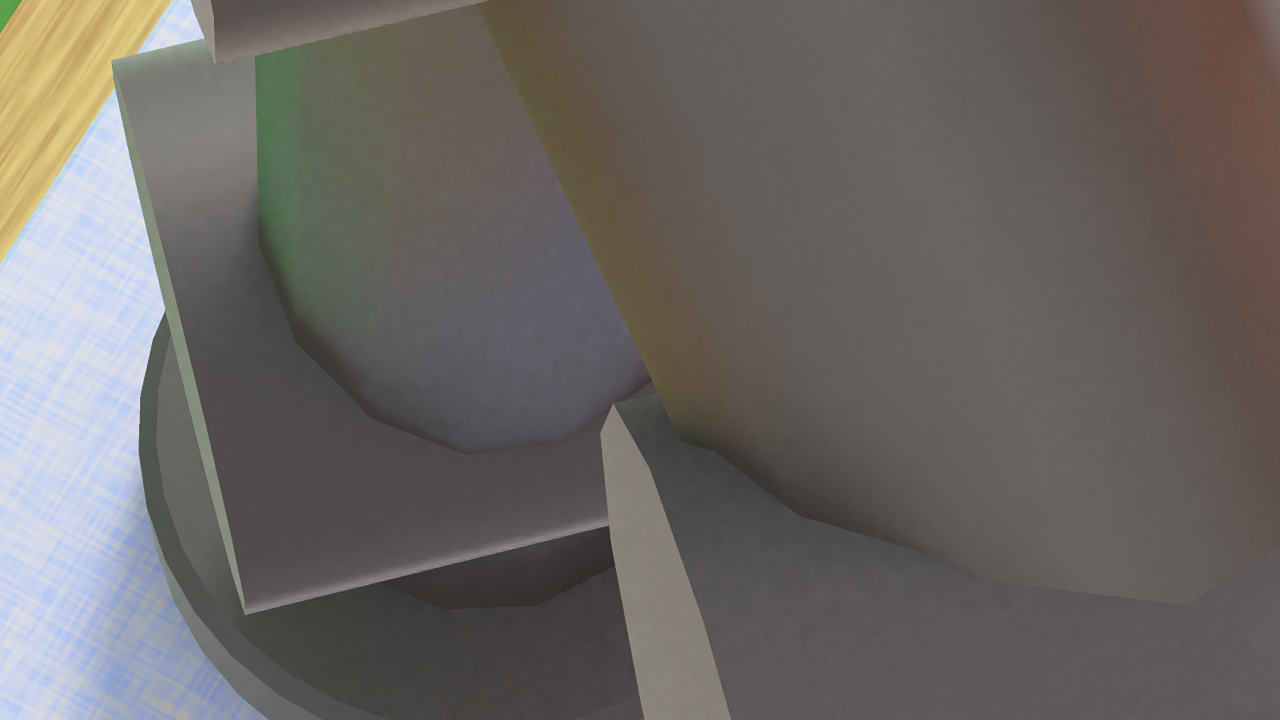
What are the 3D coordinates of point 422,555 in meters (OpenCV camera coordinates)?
(-0.041, 0.037, 1.062)

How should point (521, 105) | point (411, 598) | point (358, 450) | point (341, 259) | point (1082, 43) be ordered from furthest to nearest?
point (411, 598) → point (358, 450) → point (341, 259) → point (521, 105) → point (1082, 43)

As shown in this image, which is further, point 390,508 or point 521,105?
point 390,508

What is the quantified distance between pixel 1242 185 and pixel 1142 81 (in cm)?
1.8

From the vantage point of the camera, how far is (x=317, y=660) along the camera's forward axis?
114.5 cm

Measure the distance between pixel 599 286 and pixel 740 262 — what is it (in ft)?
0.94

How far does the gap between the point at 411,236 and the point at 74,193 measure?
1.247 ft

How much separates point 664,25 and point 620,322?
34.7 cm

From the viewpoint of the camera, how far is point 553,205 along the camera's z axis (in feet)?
2.64

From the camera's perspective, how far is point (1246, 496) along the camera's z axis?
0.60 m

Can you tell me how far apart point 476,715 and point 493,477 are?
0.11m

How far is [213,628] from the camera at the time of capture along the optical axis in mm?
1151

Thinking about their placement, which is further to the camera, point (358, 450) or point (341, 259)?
point (358, 450)

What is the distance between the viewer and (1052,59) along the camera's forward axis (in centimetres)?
58.1

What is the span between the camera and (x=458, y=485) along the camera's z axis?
3.428ft

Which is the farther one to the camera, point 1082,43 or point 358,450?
point 358,450

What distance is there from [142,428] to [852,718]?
588 millimetres

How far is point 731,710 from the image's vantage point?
1.942 feet

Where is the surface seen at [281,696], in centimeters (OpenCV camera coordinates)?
(-7.3, 6.9, 114.7)

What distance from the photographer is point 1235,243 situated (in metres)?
0.59

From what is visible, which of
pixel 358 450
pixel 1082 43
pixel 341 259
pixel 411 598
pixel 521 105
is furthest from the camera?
pixel 411 598

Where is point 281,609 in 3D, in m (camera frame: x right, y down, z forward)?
(-0.073, 0.051, 1.149)

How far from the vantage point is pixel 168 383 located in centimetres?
116.6
